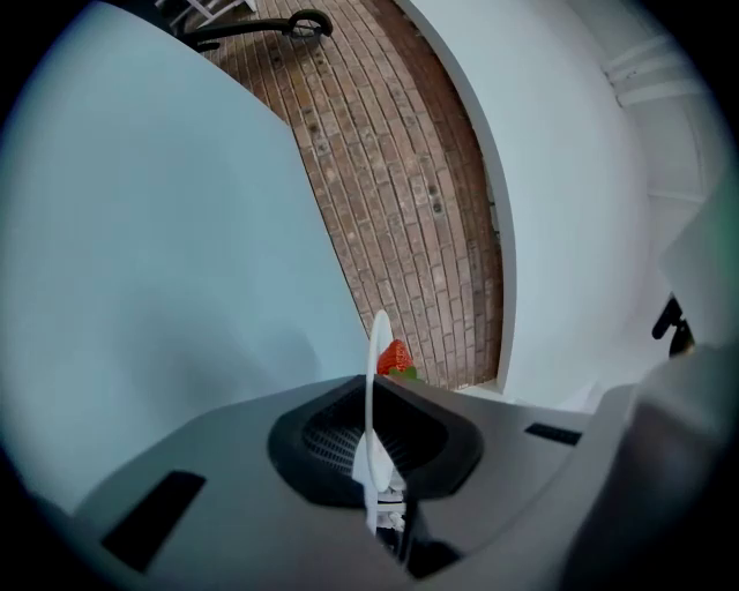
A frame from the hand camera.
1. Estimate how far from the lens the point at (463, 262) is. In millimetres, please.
679
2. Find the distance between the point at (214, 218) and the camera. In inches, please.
7.3
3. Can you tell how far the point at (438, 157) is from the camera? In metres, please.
0.537
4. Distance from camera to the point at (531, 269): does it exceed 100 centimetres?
No.
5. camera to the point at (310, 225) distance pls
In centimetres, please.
51.2
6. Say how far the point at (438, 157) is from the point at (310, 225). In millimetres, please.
537
